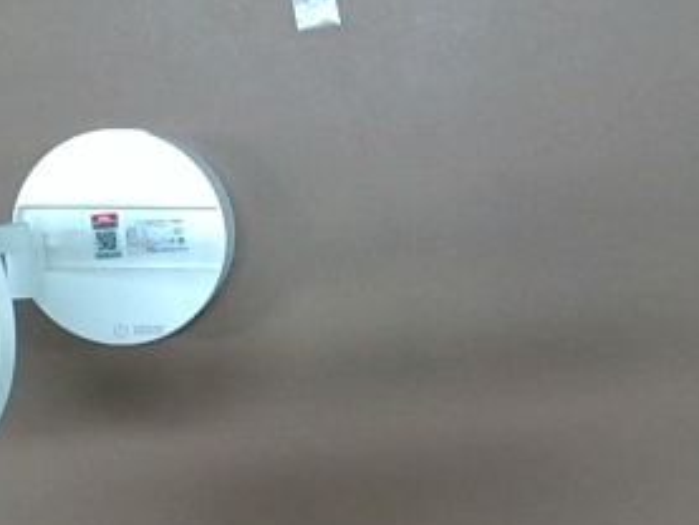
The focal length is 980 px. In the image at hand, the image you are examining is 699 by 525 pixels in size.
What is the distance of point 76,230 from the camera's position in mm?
530

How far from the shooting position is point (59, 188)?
20.70 inches

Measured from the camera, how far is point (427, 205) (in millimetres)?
553

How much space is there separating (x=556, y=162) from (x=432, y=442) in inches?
6.88

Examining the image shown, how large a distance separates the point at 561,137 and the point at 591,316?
0.337 ft

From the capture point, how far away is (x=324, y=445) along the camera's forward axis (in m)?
0.570

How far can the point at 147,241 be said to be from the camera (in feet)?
1.744

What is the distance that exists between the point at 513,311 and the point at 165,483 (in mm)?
227

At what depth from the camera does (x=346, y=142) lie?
54.9cm

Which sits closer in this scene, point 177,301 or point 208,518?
point 177,301

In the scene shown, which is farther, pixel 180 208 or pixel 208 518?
pixel 208 518

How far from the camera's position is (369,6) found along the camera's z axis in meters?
0.540

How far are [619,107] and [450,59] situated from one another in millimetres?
97

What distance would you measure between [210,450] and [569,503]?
0.697ft

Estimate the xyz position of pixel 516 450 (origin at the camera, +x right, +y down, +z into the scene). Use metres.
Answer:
(0.096, 0.110, 0.569)

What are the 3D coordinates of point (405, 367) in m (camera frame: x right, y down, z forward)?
(0.032, 0.061, 0.564)

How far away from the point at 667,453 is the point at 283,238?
0.254 meters

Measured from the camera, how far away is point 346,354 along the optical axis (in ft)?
1.848

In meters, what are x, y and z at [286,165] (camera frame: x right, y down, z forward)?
(-0.036, -0.054, 0.551)

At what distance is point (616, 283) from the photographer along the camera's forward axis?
1.828 feet
